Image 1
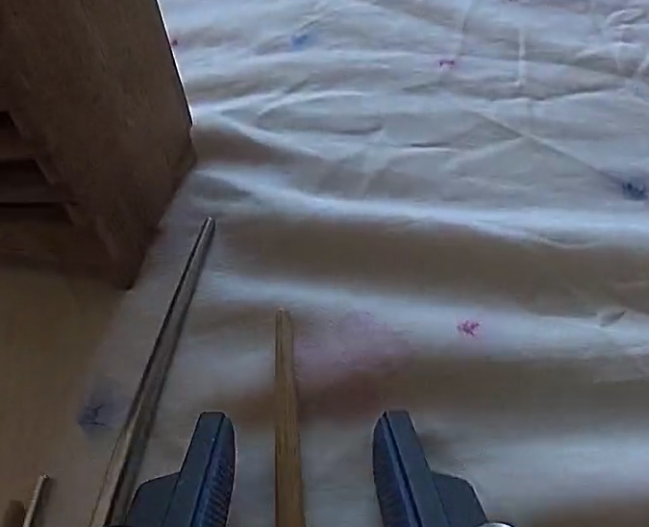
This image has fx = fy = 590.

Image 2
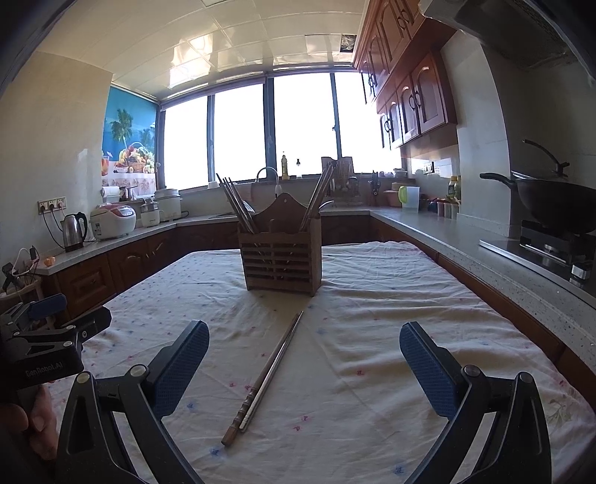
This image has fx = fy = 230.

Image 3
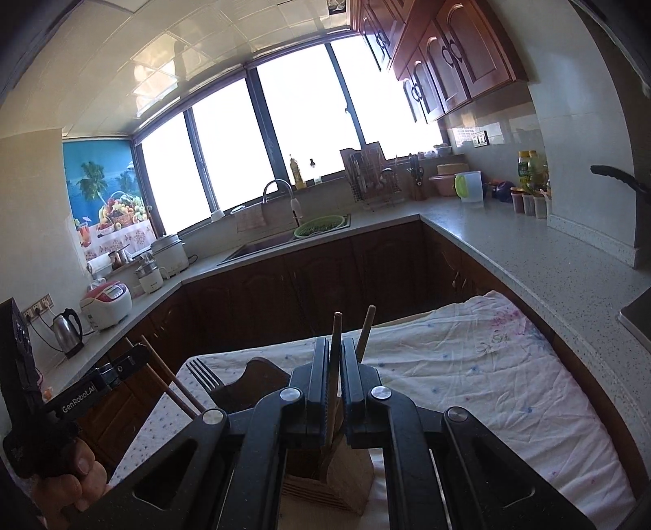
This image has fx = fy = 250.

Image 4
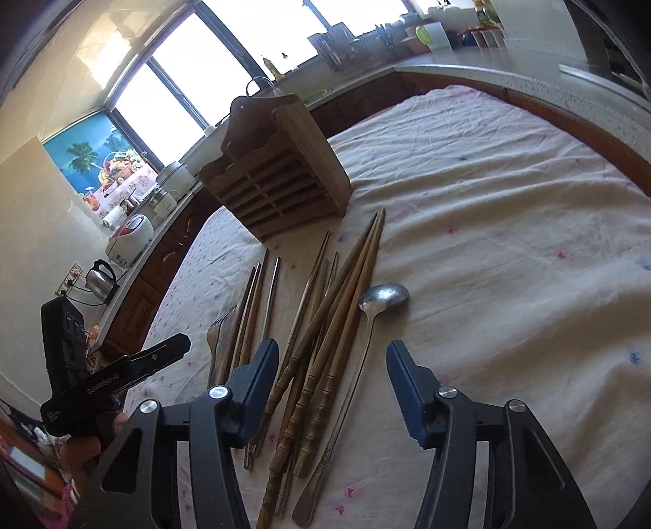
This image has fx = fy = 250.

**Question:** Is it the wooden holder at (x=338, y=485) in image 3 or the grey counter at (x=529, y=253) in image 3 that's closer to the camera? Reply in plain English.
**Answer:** Of the wooden holder at (x=338, y=485) in image 3 and the grey counter at (x=529, y=253) in image 3, the lower depth value goes to the wooden holder.

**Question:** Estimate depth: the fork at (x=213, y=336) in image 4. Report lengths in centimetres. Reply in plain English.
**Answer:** The estimated depth of the fork at (x=213, y=336) in image 4 from the camera is 26.2cm.

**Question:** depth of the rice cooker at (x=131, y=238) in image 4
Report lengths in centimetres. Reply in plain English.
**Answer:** The distance between the lens and the rice cooker at (x=131, y=238) in image 4 is 101.7cm.

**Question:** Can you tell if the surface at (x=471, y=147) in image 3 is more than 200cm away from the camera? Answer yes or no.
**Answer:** No.

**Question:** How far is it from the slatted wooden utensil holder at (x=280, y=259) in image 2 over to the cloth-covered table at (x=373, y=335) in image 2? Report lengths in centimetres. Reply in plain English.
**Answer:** The slatted wooden utensil holder at (x=280, y=259) in image 2 and the cloth-covered table at (x=373, y=335) in image 2 are 21.0cm apart.

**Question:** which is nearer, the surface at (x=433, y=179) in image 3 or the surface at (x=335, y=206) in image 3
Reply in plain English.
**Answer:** Of the surface at (x=433, y=179) in image 3 and the surface at (x=335, y=206) in image 3, nearest the camera position is the surface at (x=433, y=179) in image 3.

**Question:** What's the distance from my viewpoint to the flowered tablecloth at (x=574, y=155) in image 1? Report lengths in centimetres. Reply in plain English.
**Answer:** Seen from the camera, the flowered tablecloth at (x=574, y=155) in image 1 lies at a depth of 17.2cm.

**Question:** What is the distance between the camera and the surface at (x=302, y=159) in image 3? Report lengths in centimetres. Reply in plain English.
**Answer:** The camera is separated from the surface at (x=302, y=159) in image 3 by 167.6cm.

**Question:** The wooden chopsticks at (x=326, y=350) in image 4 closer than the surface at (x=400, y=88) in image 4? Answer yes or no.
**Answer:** Yes.

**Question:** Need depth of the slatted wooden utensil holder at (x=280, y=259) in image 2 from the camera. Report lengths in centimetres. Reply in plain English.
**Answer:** The depth of the slatted wooden utensil holder at (x=280, y=259) in image 2 is 41.0cm.

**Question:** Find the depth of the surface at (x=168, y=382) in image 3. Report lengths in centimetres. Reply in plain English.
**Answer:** The surface at (x=168, y=382) in image 3 is at a depth of 105.0cm.

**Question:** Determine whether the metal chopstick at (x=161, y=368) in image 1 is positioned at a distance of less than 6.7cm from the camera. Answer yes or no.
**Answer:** No.

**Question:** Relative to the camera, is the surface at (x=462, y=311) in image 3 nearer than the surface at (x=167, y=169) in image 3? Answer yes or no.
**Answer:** Yes.

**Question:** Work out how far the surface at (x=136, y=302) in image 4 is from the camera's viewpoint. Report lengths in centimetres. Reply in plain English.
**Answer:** In camera coordinates, the surface at (x=136, y=302) in image 4 has a depth of 90.7cm.

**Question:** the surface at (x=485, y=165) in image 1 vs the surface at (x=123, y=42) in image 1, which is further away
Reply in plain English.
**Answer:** Of the two, the surface at (x=485, y=165) in image 1 and the surface at (x=123, y=42) in image 1, the farther is the surface at (x=485, y=165) in image 1.

